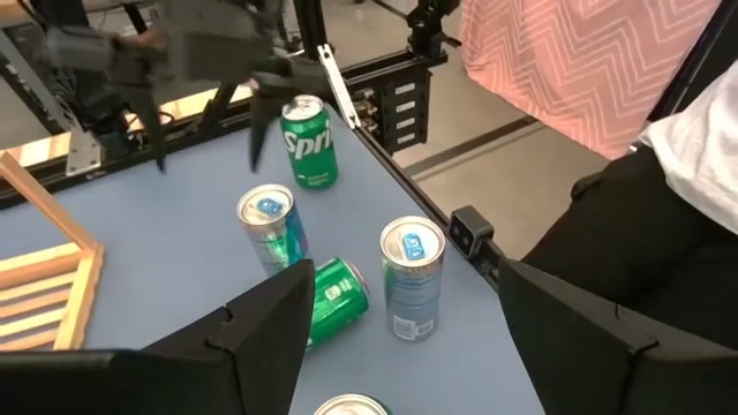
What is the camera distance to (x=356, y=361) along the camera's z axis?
1.243 ft

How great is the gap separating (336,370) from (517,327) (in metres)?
0.32

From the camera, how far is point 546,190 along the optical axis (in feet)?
6.00

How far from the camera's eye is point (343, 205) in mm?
540

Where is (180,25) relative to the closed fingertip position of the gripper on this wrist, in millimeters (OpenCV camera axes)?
(-128, -133, 118)

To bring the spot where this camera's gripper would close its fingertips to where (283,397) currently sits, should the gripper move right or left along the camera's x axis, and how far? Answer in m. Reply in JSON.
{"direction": "left", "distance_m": 0.029}

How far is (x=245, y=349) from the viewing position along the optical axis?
6.2 centimetres

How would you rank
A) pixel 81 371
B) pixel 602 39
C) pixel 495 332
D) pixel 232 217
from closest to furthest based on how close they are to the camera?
pixel 81 371
pixel 495 332
pixel 232 217
pixel 602 39

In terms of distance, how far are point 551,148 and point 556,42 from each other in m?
0.57

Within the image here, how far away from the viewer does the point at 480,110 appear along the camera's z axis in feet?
7.82

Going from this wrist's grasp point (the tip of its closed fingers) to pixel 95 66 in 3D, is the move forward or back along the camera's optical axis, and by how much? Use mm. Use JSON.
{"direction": "forward", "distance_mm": 131}

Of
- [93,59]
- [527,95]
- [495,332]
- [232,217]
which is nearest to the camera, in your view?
[93,59]

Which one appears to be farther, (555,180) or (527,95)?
(527,95)

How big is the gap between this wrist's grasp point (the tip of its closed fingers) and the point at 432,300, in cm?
24.4

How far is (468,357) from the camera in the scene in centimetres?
37.5

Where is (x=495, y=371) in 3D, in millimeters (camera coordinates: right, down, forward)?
(121, 158, 364)

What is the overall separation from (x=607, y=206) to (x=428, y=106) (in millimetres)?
464

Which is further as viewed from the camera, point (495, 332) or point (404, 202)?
point (404, 202)

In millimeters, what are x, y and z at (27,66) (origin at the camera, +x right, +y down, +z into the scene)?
(-1257, -528, 1345)

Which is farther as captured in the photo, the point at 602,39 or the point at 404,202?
the point at 602,39

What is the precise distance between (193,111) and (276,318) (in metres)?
0.72

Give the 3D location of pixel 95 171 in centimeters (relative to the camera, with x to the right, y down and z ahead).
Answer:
(-45.6, -6.6, 60.7)

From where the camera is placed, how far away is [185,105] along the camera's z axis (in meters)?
0.71

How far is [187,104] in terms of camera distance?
71.0 centimetres

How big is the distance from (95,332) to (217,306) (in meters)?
0.14

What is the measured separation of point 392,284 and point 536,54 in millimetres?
2272

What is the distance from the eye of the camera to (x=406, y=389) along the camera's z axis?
0.36 metres
